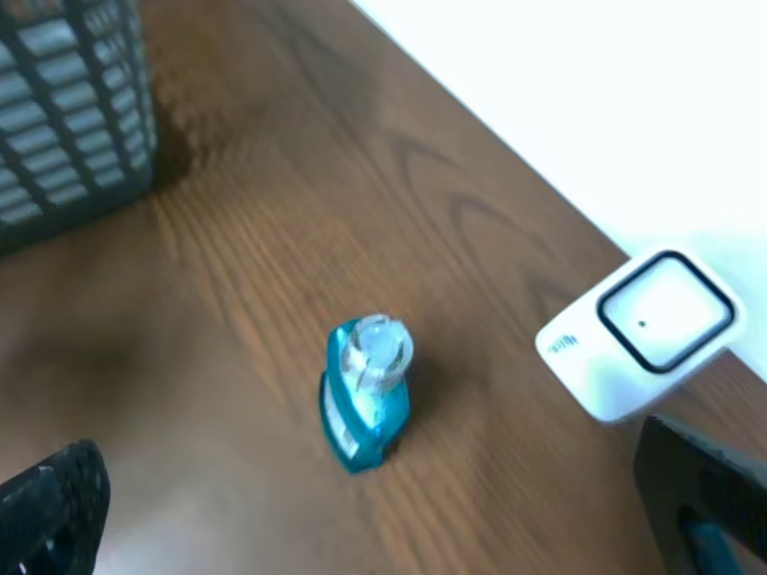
In standard image coordinates, is the x value of the large grey plastic basket at 5,128 less than half the image width?
yes
Should someone behind the camera, looking the same way, grab the large grey plastic basket at 5,128 with their left or right hand to avoid reaching across their body?
left
